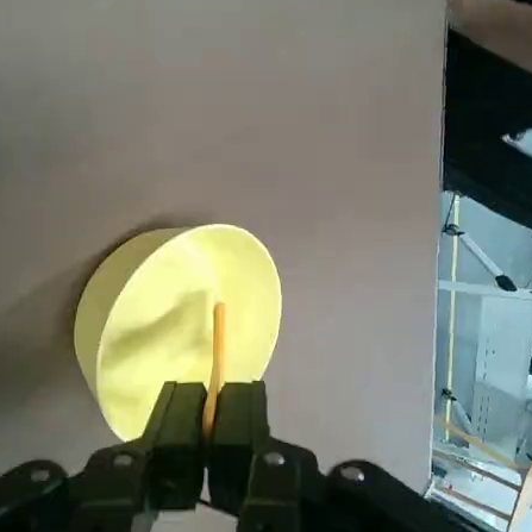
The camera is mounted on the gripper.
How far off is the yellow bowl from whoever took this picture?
It's roughly 25.4 cm from the lens.
